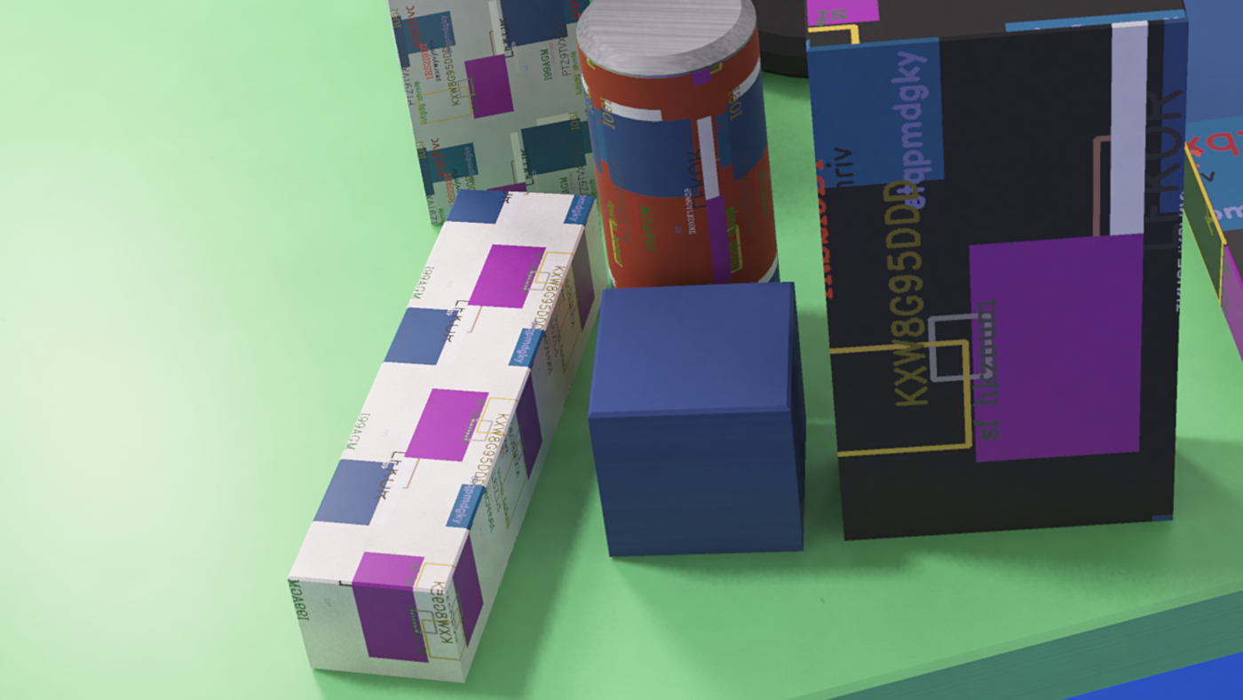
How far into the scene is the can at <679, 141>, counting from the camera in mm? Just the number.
788
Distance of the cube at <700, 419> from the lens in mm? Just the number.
772
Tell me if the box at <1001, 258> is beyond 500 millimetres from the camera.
Yes
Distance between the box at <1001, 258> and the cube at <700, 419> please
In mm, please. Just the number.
99
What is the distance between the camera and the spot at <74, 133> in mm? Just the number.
1016
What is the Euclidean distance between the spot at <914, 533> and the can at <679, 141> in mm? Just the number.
135
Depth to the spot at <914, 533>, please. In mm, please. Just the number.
803
